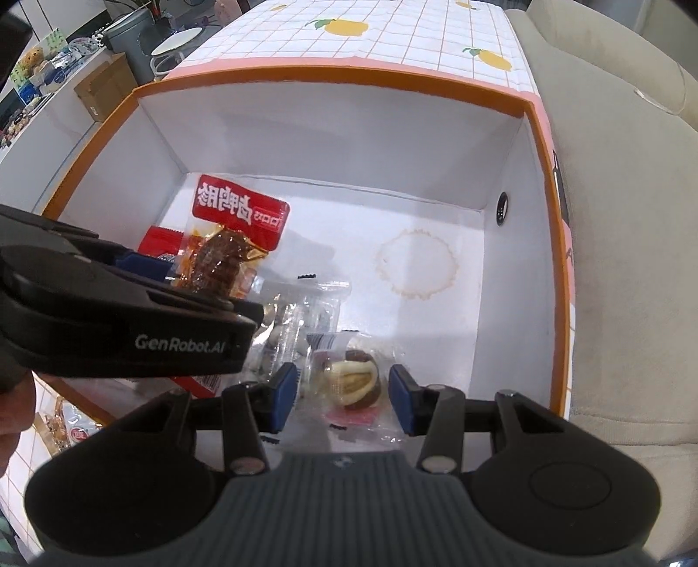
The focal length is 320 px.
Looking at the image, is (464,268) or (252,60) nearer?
(464,268)

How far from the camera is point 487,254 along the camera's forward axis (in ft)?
0.716

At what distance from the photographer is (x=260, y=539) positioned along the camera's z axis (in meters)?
0.037

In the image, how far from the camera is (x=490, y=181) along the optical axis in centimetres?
20.3

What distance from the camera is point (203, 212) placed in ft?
0.561

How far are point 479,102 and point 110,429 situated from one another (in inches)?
8.49

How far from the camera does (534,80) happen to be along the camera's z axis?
33.0cm

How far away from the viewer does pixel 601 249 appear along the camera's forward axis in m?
0.235

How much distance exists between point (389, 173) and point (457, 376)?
151 millimetres

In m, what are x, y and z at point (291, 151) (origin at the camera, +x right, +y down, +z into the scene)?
(-0.039, -0.109, 0.230)

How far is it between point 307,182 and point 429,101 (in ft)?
0.415

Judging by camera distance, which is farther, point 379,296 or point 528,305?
point 379,296

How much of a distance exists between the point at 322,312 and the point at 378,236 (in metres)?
0.072

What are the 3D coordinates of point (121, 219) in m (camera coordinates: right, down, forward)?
(-0.180, -0.062, 0.217)

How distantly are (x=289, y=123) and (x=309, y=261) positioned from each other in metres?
0.101

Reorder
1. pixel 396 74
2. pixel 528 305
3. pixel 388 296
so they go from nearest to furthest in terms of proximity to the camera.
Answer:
pixel 528 305
pixel 396 74
pixel 388 296

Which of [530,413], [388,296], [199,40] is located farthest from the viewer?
[199,40]

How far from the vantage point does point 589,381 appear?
0.662ft

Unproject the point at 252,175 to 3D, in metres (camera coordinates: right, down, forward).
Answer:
(-0.080, -0.104, 0.266)

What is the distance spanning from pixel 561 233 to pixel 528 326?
0.139ft

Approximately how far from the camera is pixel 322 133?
206 mm

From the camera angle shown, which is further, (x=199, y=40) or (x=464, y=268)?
(x=199, y=40)

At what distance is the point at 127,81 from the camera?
1.031 meters
